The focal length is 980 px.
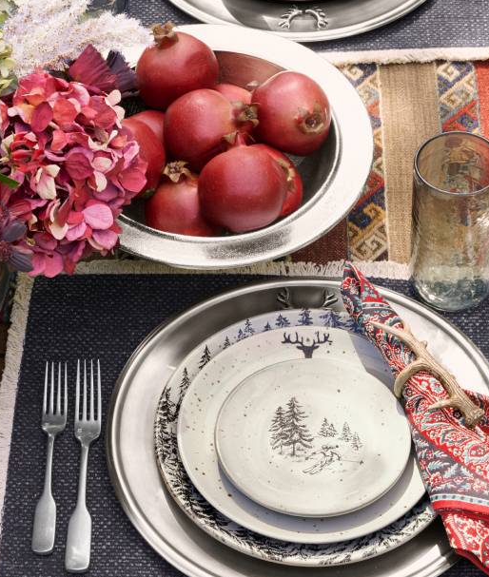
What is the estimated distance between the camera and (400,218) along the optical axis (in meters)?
1.12

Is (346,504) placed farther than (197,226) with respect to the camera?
No

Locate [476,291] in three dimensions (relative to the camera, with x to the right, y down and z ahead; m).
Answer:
(0.25, 0.00, 1.03)

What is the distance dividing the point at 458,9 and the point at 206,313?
1.89 ft

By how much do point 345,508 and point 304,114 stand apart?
0.42m

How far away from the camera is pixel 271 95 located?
1.03m

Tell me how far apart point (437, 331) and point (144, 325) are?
0.31 metres

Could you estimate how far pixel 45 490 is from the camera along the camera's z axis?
3.06 ft

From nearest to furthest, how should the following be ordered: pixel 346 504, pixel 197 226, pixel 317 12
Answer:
pixel 346 504, pixel 197 226, pixel 317 12

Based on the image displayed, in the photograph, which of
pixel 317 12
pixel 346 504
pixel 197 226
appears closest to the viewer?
pixel 346 504

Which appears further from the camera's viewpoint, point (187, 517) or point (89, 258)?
point (89, 258)

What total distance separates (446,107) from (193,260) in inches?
16.7

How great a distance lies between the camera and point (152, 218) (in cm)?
103

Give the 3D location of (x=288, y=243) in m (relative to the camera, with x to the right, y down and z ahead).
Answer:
(0.05, -0.05, 1.00)

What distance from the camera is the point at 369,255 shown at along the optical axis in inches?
42.9

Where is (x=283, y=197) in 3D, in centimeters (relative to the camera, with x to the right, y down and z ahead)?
(4, -9, 100)

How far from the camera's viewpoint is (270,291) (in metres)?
1.03

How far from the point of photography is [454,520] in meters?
0.84

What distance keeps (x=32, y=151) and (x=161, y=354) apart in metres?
0.26

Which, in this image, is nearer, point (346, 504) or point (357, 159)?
point (346, 504)

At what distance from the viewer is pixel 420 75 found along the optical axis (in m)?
1.24

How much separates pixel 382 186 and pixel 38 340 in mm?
435

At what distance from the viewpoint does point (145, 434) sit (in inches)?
37.3
